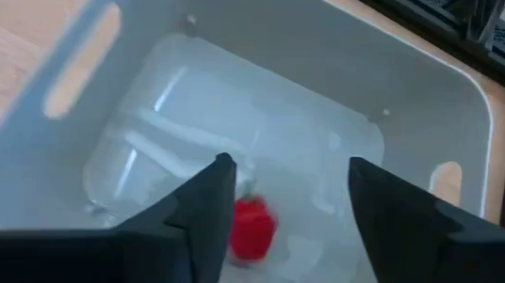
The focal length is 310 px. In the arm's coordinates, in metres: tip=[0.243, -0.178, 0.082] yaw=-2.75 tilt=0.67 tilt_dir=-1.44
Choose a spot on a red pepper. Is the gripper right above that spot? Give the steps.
Red pepper: at (253, 225)
Spot straight below the gripper: (255, 184)
Gap right in the picture ≈ -0.003 m
Gap up in the picture ≈ -0.024 m
Picture right, in the arm's axes = (cos(yaw), sin(yaw)) = (cos(-2.75), sin(-2.75)) = (-0.924, -0.382)
Picture up, in the arm's axes = (-sin(yaw), cos(yaw)) = (0.382, -0.924)
Move = gap right × picture right + gap up × picture up = -0.003 × (-0.924, -0.382) + (-0.024) × (0.382, -0.924) = (-0.006, 0.023) m
New position = tip + move = (0.243, -0.178) + (-0.006, 0.023) = (0.237, -0.155) m
Length of the move = √((-0.006)² + 0.023²) = 0.024 m
Lined up (within 0.02 m)? 0.024 ≥ 0.02, so no
